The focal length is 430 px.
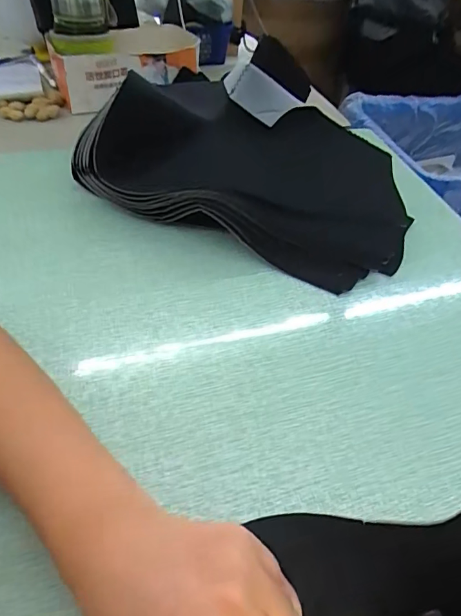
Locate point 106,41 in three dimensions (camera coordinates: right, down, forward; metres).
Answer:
(-0.158, -0.339, 0.556)

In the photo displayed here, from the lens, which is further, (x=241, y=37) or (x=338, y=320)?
(x=241, y=37)

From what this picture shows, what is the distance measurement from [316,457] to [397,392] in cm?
9.1

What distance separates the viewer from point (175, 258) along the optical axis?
16.23 inches

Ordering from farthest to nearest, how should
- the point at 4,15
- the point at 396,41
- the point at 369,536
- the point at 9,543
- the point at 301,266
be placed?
the point at 396,41
the point at 4,15
the point at 301,266
the point at 9,543
the point at 369,536

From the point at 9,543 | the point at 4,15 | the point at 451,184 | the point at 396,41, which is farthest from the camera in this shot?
the point at 396,41

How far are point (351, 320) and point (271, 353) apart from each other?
0.084 meters

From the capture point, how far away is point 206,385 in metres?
0.334

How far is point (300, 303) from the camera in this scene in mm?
395

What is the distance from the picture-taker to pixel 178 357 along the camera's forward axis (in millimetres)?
347

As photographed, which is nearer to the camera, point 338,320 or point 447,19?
point 338,320

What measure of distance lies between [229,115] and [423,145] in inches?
38.34

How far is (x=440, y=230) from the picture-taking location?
47.8 centimetres

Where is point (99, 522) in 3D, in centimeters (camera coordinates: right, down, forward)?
(-6.3, 10.2, 20.8)

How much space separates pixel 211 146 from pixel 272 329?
19.7 cm

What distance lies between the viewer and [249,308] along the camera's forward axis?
38.4cm

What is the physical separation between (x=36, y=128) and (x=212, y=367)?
45.1cm

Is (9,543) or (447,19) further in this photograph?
(447,19)

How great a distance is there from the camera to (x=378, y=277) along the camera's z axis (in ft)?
1.381

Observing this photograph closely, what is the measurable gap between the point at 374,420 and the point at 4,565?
0.841 ft

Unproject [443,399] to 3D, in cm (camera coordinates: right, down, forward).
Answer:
(16.8, 7.2, 34.3)

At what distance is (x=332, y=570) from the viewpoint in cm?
21.2

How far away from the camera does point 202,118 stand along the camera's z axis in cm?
45.1
